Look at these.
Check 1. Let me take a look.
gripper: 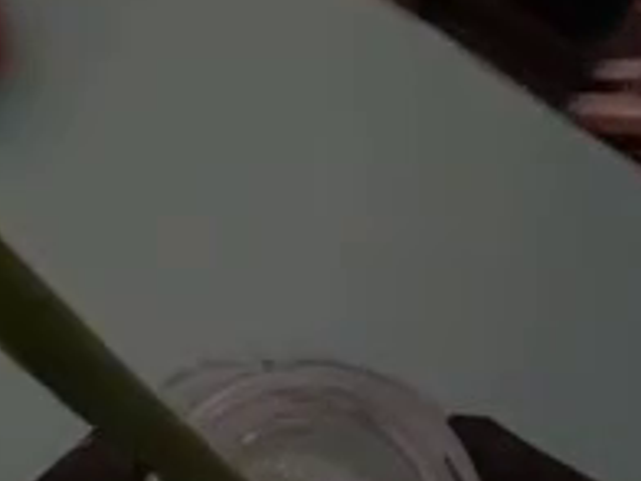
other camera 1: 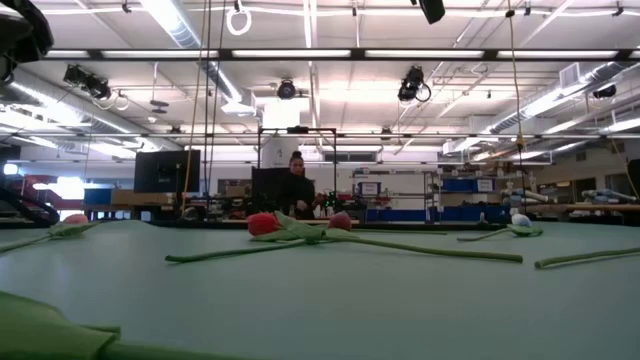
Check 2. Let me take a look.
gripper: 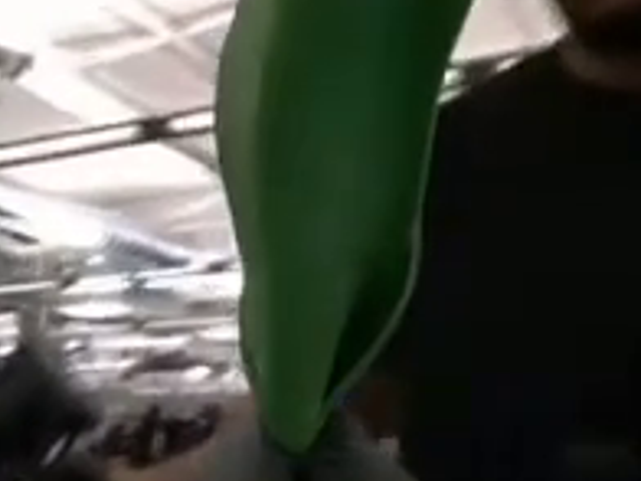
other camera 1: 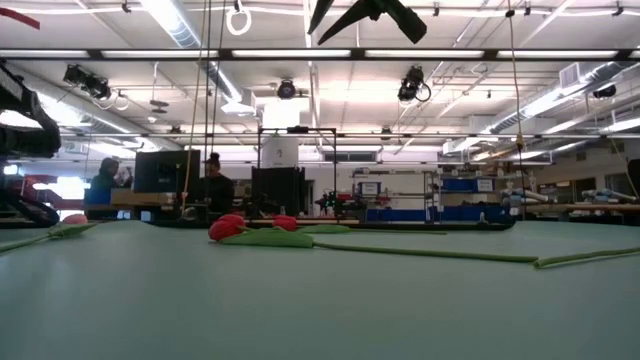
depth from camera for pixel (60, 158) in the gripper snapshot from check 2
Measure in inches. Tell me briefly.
Close to 188.2in.
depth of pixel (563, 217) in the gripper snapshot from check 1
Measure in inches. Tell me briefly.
Roughly 10.0in.
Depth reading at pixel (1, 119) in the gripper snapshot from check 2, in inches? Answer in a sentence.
I'd say 184.5in.
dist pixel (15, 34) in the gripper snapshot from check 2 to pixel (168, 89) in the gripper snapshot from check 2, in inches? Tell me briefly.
About 30.4in apart.
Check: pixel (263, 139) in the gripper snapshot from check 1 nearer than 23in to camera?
yes
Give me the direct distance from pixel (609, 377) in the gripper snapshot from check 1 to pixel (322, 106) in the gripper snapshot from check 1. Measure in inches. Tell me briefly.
3.6in or so.
